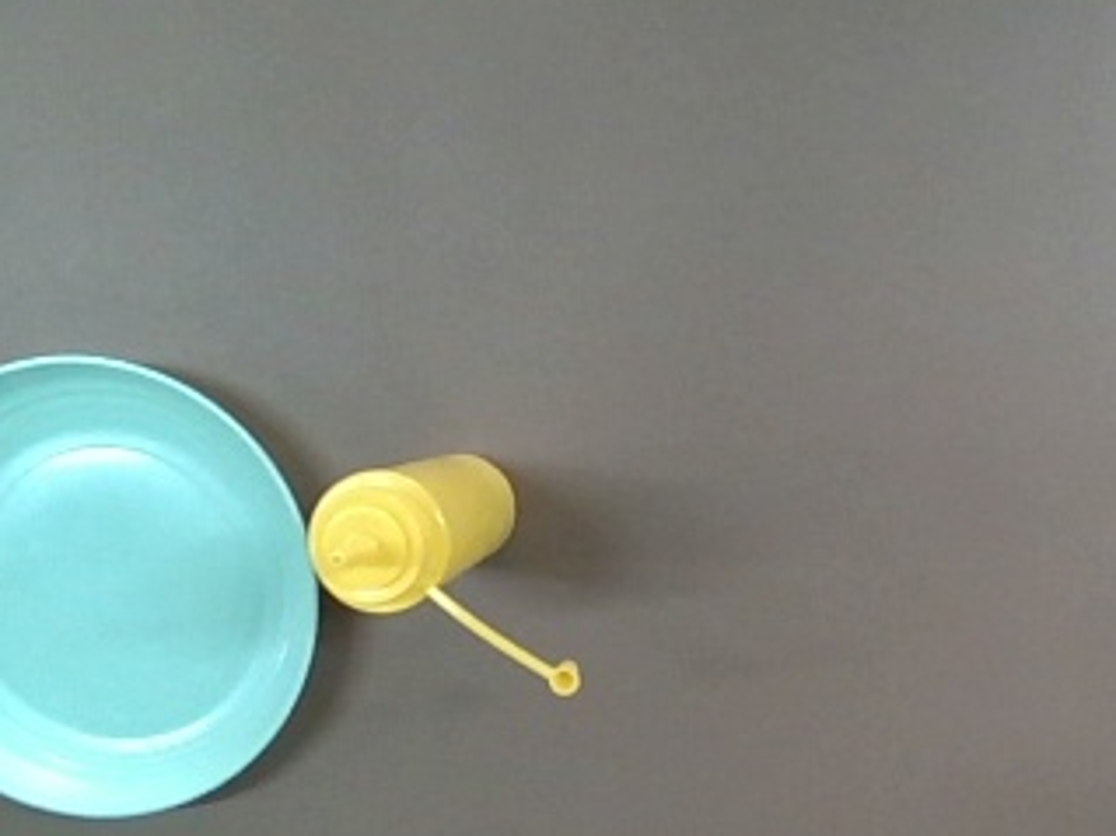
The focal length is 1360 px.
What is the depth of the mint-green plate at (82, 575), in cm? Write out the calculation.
Actual size ≈ 19.8 cm
Opposite edges: (87, 358), (87, 816)
Apparent size = 816 - 358 = 458 px
Distance = focal length × actual size / apparent size = 1360 × 19.8 / 458 = 58.8 cm
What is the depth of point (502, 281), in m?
0.574
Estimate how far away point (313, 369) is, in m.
0.581
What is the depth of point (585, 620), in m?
0.595
